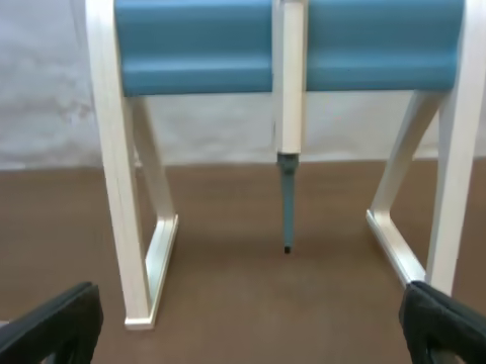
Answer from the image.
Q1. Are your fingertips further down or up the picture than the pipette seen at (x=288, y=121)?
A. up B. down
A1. B

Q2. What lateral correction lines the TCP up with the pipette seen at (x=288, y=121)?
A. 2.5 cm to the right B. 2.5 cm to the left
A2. A

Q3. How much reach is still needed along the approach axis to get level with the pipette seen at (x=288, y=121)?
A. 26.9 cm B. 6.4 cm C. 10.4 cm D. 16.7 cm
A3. D

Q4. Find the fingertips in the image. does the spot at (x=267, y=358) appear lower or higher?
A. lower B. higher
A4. A

